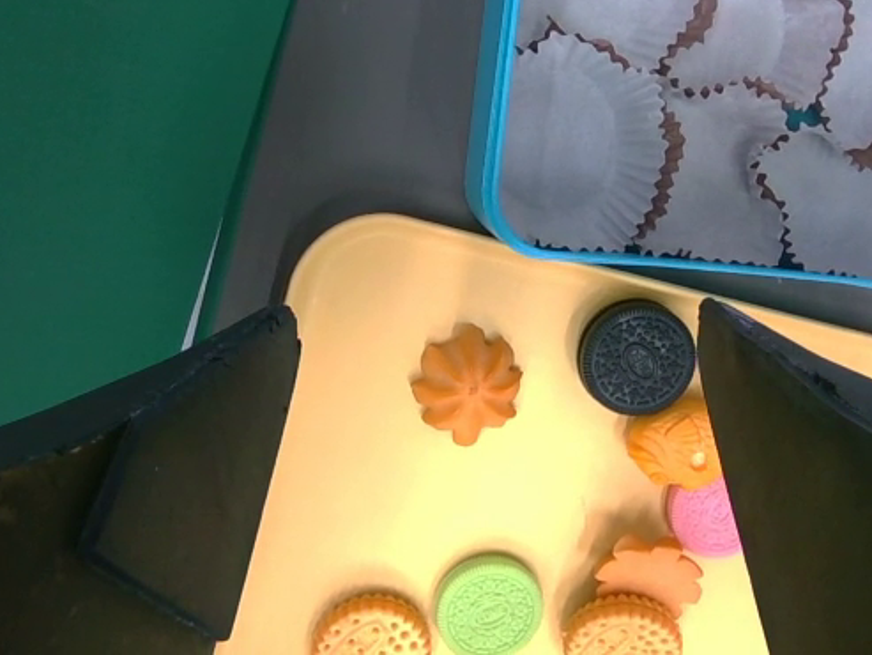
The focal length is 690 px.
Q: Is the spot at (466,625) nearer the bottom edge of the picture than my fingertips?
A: yes
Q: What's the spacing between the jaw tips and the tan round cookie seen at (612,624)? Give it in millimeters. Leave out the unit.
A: 191
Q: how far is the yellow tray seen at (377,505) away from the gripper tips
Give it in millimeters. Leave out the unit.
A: 161
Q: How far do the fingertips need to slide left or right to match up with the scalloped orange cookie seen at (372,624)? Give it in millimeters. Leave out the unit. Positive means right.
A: -47
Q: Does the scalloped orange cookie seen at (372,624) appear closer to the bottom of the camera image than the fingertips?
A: yes
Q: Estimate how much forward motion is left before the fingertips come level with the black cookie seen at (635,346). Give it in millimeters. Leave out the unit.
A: 57
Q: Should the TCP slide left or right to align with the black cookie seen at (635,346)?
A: right
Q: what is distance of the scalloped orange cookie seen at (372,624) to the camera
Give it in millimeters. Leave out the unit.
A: 269
